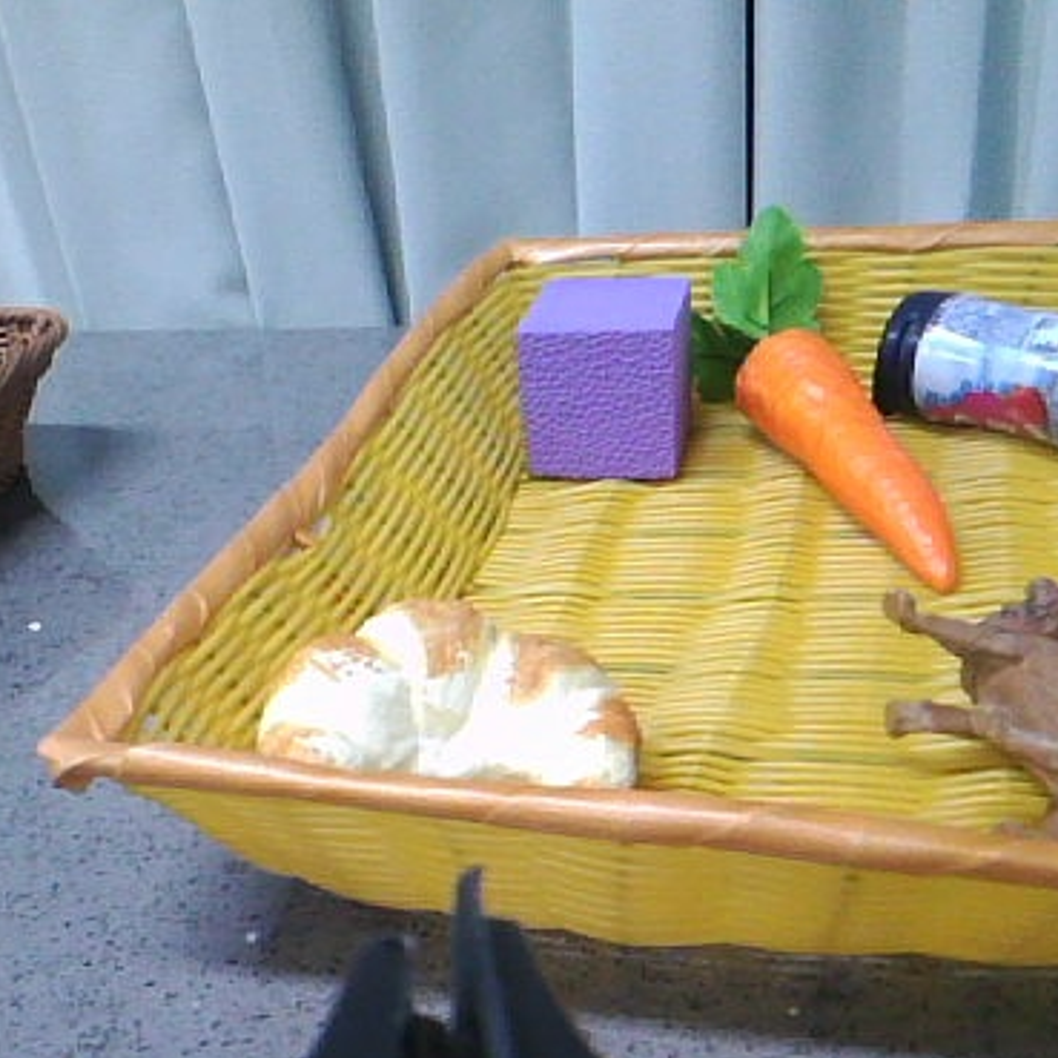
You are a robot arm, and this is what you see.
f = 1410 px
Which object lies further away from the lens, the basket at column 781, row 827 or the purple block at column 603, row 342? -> the purple block
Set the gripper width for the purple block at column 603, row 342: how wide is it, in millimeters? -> roughly 63 mm
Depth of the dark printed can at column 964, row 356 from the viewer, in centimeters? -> roughly 52.4 cm
